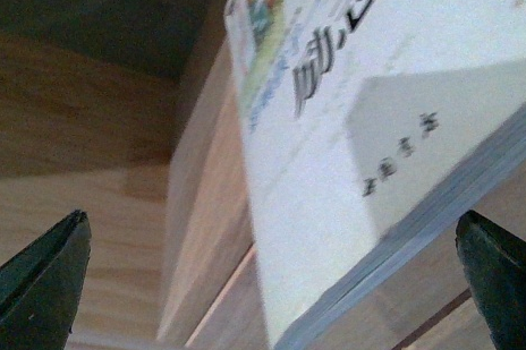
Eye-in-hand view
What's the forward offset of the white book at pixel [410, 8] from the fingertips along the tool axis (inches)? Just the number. 0.9
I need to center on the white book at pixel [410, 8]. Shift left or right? right
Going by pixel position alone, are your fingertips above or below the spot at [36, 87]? below
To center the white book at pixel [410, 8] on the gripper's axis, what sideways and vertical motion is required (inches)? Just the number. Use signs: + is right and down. (1.2, -1.7)
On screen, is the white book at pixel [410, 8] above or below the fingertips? above
